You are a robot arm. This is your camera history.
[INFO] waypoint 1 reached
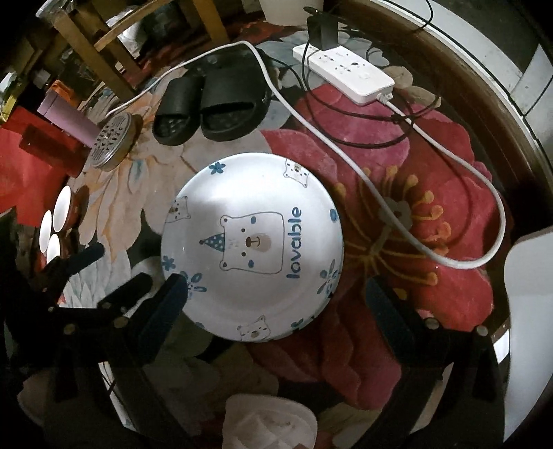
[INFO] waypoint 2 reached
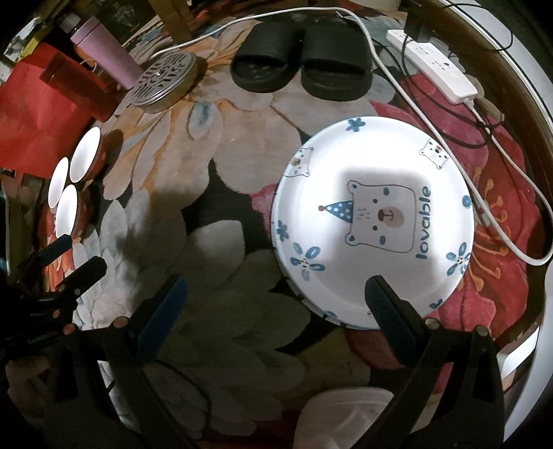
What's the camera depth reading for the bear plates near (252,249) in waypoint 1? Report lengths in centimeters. about 21.8 cm
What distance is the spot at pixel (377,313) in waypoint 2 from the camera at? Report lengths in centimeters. about 9.1 cm
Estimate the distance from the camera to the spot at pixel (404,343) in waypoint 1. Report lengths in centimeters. about 6.2 cm
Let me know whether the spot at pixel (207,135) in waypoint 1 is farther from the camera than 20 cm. yes
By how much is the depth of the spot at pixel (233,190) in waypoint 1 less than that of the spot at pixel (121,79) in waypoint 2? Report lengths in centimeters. 6.5 cm
